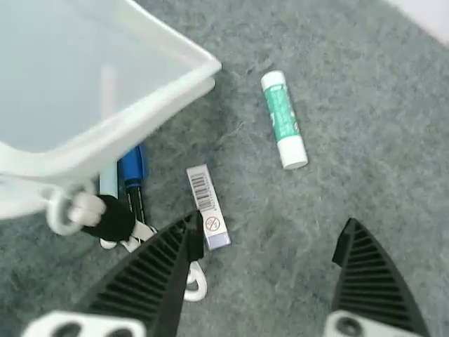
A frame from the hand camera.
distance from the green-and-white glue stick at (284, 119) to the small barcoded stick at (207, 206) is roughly ninety-four millimetres
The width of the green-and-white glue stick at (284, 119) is nineteen millimetres.
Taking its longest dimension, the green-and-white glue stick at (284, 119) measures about eighty-five millimetres.
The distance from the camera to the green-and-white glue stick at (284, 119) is two hundred fifty-four millimetres.
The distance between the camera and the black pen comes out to two hundred twenty-nine millimetres.
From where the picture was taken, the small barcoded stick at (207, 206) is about two hundred twenty-five millimetres away.
